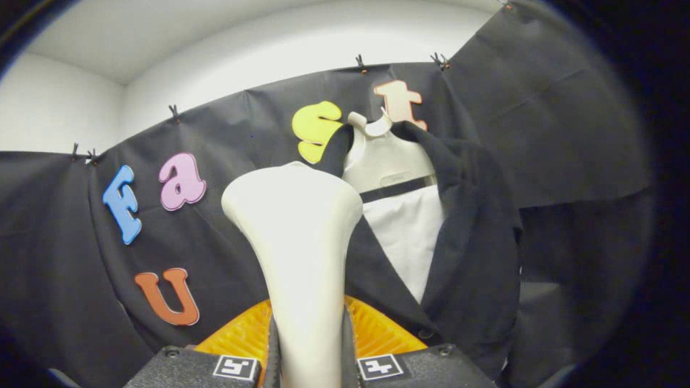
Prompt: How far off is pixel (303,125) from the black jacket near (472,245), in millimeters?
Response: approx. 697 mm

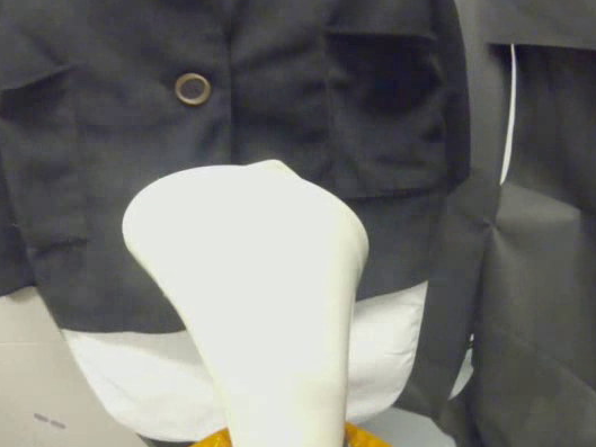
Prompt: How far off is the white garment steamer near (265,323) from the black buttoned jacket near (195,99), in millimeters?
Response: approx. 182 mm

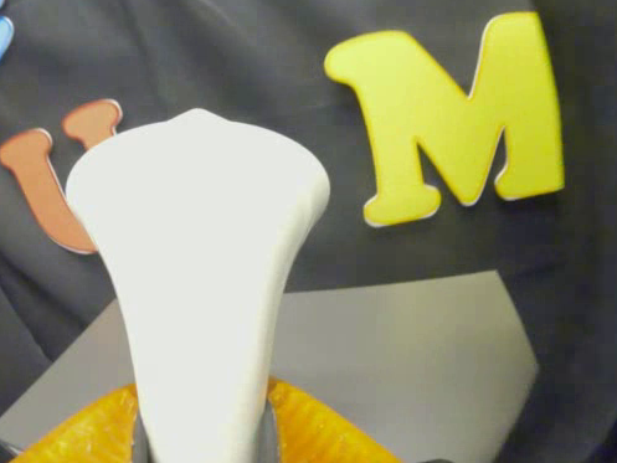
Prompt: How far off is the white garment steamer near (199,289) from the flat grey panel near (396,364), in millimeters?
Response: approx. 257 mm

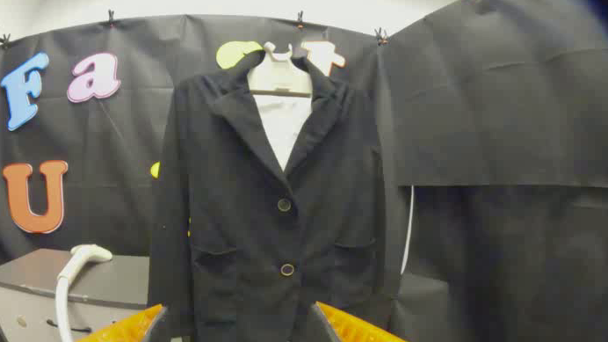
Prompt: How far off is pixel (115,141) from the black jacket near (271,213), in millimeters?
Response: approx. 695 mm

